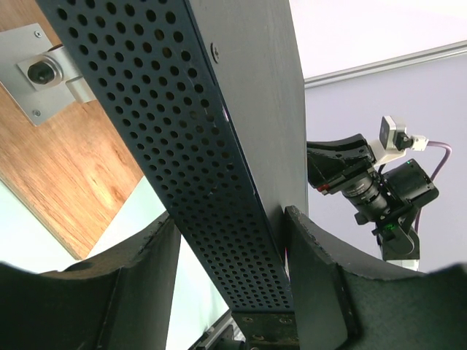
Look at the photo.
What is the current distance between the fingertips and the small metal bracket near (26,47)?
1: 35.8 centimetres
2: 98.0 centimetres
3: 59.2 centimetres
1
